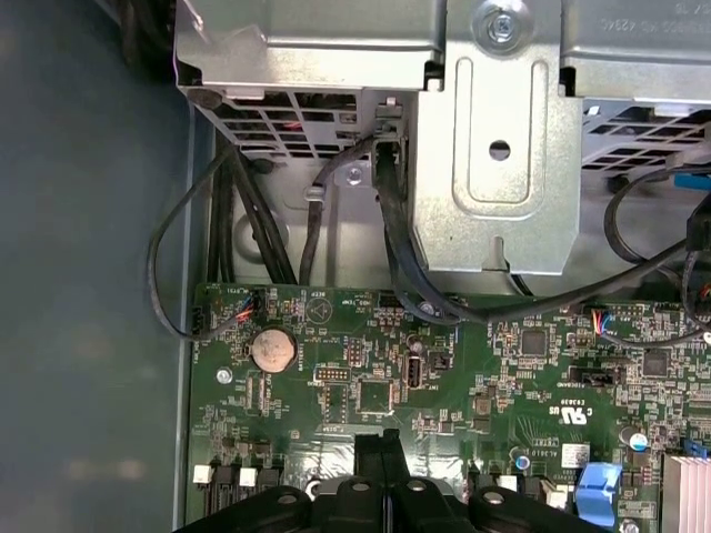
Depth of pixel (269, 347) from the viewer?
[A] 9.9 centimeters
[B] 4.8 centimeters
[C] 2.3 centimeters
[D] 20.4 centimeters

[D]

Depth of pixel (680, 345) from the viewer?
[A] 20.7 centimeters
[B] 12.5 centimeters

[A]

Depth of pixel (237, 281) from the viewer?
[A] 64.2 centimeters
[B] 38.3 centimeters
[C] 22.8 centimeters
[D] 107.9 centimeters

[C]

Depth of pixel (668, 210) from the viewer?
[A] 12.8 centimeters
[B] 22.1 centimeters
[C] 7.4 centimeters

[B]

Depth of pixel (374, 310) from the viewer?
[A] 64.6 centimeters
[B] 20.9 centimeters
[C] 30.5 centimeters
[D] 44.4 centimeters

[B]

